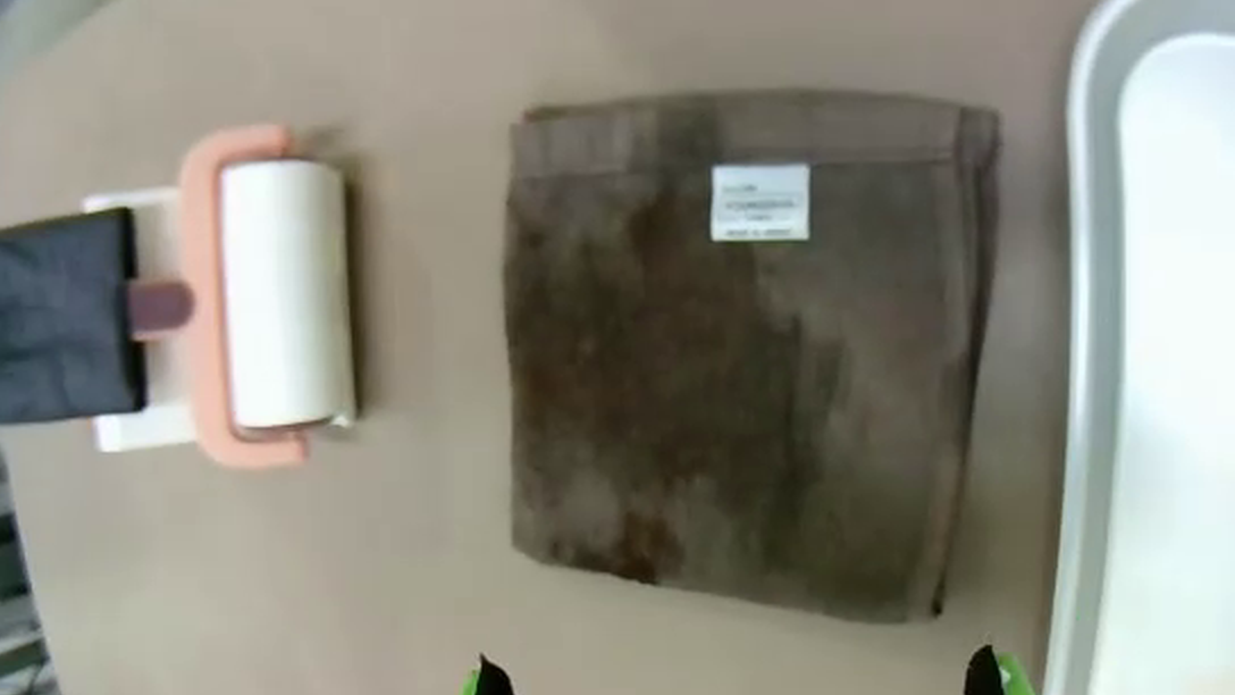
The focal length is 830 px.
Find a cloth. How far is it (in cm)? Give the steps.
Position in the image: (752, 348)
Edges: (726, 596), (759, 91)
Apparent size = sqrt((759 - 726)**2 + (596 - 91)**2) = 506 px
True size ~ 16.5 cm
Distance from the camera = focal length * true size / apparent size = 830 * 16.5 / 506 = 27.1 cm
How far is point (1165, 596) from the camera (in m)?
0.231
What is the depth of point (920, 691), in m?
0.270
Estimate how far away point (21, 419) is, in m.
0.257
